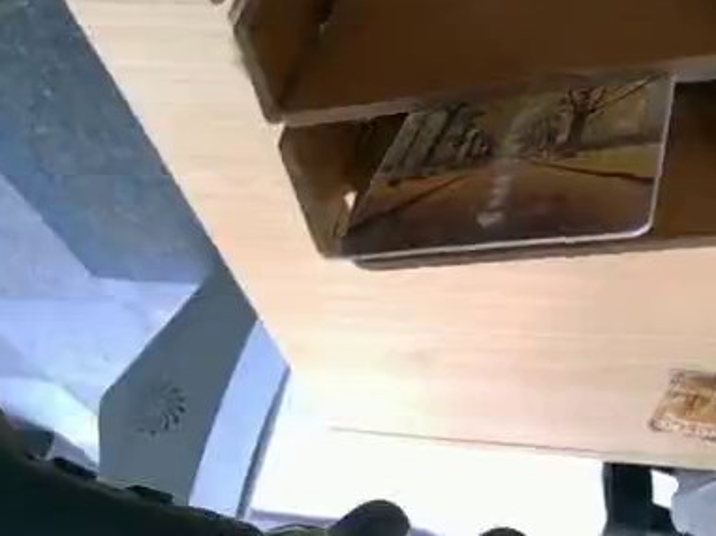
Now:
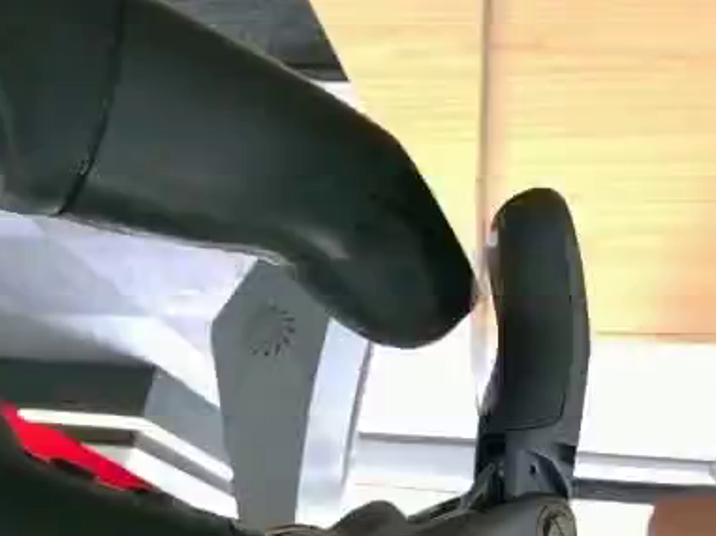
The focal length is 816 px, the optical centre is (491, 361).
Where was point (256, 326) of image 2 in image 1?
[145, 403]
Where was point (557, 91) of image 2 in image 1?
hidden
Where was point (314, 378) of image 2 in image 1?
[199, 464]
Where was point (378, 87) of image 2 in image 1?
[215, 205]
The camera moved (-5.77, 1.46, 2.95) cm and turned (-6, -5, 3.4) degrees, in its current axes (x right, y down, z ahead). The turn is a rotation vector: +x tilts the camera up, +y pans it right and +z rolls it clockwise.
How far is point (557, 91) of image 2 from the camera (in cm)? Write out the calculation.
Same point in image 1: hidden, so can't triangulate
Estimated depth ≈ 37.2 cm
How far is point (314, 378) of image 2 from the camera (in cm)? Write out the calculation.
Same point in image 1: (199, 464)
Lens distortion: small
With the camera's turn undone = (199, 464) rotated by (6, 5, -3.4) degrees = (283, 391)
Parallax in x = 283 − 314 = -31 px
Pixels from centre = 283 − 491 = -208 px
Depth = (focal length × move right − pixels from centre × move ahead) ÷ parallax = (816 × (-5.77) − (-208) × 2.95) ÷ (-31) = (-4708.32 − (-613.6)) ÷ (-31) = -4094.72 ÷ (-31) = 132.1 cm
